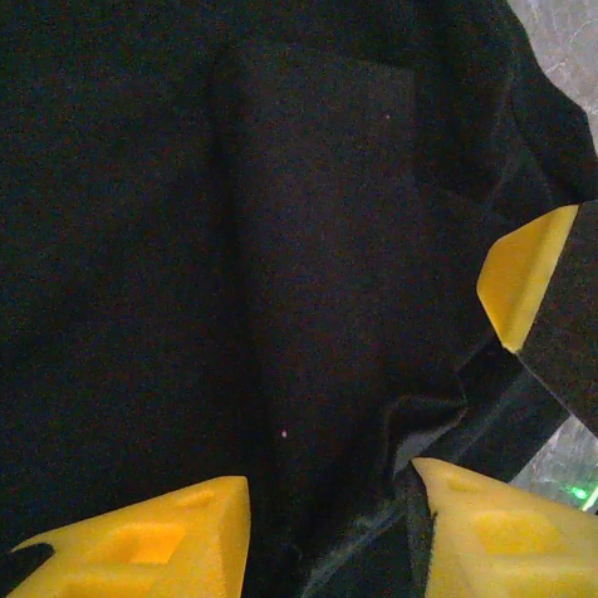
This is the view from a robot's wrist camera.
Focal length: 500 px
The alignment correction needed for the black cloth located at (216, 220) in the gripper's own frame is 3cm to the left and 3cm up.
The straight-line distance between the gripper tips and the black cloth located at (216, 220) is 8cm.
